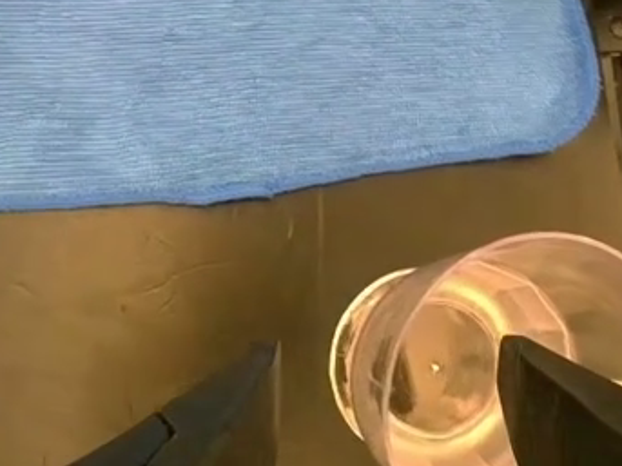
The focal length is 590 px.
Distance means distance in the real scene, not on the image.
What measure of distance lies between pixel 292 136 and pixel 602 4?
129mm

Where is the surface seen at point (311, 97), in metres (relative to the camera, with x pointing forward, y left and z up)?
(0.199, 0.000, 0.045)

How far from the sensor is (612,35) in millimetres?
217

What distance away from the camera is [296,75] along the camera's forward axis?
0.652 ft

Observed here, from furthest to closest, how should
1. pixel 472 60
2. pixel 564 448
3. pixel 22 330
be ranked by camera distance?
pixel 472 60, pixel 22 330, pixel 564 448

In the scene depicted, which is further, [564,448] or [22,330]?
[22,330]

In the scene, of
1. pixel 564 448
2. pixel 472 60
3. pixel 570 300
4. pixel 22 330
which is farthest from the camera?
pixel 472 60

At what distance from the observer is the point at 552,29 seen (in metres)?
0.215

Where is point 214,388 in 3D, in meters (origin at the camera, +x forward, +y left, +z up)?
(0.082, 0.013, -0.022)

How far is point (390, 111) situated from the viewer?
202 millimetres

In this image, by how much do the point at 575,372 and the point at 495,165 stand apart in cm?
13.4

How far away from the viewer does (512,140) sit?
208 mm

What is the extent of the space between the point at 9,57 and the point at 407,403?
0.161 metres

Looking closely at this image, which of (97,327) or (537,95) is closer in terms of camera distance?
(97,327)

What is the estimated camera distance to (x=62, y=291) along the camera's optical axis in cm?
18.1

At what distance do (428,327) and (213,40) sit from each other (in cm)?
11.5

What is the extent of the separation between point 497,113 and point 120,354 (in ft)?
0.493

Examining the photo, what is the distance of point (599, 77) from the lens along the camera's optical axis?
21.6cm

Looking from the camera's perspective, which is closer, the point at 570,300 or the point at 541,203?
the point at 570,300

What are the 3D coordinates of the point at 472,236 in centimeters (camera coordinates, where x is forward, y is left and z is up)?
(20.3, -5.7, -0.1)

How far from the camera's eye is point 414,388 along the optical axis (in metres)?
0.180

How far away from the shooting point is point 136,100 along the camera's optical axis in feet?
0.622

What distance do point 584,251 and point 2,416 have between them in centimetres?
16.8
